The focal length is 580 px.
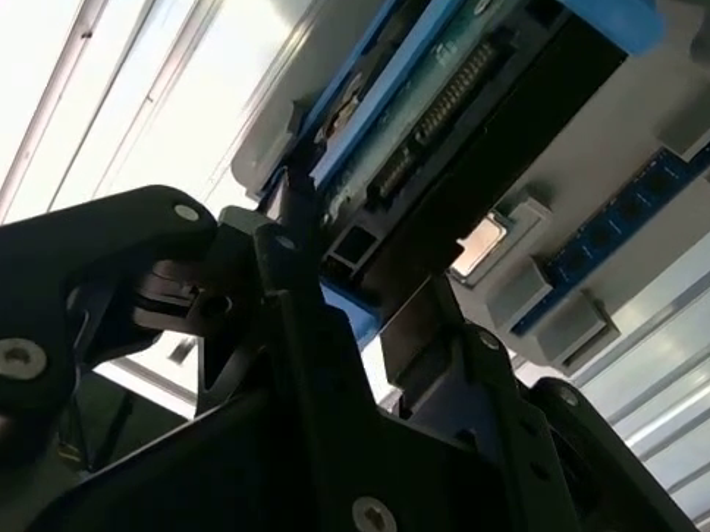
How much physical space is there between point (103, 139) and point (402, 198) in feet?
0.680

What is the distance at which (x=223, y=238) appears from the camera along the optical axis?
11.4 centimetres

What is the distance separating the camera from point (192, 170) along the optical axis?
10.90 inches

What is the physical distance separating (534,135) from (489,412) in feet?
0.162

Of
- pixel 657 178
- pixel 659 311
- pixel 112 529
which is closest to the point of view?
pixel 112 529

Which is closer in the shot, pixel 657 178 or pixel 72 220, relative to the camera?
pixel 72 220

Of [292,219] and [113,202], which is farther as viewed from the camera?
[292,219]

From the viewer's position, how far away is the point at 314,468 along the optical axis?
0.228 ft

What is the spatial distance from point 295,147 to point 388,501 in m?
0.176

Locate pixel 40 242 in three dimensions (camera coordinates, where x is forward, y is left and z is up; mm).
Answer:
(84, 47, 4)

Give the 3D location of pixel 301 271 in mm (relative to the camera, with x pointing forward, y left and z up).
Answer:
(108, 10, -1)

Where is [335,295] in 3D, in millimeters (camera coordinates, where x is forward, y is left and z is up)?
(119, 4, -6)

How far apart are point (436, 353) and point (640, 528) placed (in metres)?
0.047

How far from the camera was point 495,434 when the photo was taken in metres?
0.095

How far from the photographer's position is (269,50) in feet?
0.818

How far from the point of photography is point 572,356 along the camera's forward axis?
0.300 meters

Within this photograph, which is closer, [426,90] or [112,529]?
[112,529]

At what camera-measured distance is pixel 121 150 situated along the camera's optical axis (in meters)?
0.272

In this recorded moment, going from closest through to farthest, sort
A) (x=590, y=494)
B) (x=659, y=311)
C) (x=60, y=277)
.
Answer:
1. (x=60, y=277)
2. (x=590, y=494)
3. (x=659, y=311)

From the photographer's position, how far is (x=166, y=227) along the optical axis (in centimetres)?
10.1

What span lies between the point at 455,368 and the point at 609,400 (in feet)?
0.926

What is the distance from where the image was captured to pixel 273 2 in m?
0.240

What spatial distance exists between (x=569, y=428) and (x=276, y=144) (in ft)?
0.532
